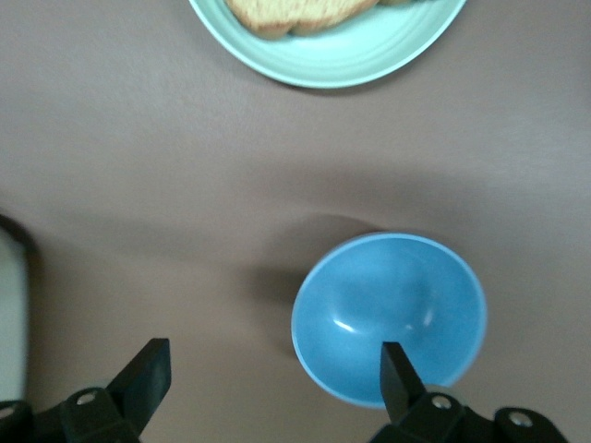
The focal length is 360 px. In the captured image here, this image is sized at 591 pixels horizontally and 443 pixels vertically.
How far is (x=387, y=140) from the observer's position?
27.2 cm

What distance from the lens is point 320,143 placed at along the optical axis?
0.892ft

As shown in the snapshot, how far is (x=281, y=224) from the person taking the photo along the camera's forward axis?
0.29 meters

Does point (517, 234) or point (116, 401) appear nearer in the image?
point (116, 401)

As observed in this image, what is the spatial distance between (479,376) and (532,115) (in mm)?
226

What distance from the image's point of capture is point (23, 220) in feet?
0.94

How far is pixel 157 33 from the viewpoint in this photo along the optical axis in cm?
25.3

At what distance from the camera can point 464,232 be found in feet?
0.95

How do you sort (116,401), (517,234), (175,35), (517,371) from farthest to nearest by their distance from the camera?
(517,371)
(517,234)
(175,35)
(116,401)

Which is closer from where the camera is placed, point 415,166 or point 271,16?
point 271,16

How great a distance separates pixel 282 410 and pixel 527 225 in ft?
0.88

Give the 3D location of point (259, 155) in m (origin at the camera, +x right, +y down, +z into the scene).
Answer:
(-0.029, -0.054, 0.274)

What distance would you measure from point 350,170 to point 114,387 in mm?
212

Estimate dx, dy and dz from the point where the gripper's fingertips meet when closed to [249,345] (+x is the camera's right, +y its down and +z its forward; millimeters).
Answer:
(-32, 43, 149)

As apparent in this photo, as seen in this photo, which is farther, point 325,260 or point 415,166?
point 415,166

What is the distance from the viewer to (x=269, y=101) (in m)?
0.26

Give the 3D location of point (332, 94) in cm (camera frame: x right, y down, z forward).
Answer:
(2.5, -9.7, 26.3)

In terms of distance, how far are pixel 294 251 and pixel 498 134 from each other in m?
0.18

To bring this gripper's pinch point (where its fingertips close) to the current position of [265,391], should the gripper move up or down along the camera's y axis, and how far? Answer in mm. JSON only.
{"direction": "down", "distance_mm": 89}

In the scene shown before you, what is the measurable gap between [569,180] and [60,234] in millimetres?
409

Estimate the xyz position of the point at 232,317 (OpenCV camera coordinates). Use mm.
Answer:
(-57, 79, 307)

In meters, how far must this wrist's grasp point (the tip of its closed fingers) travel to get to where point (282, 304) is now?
0.14

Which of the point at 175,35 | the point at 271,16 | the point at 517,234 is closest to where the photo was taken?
the point at 271,16

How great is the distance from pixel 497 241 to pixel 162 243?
274 millimetres

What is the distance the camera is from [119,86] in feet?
0.86

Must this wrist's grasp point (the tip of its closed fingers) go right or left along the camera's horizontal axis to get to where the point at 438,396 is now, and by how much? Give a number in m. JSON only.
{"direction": "right", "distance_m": 0.052}

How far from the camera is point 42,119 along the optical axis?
0.874ft
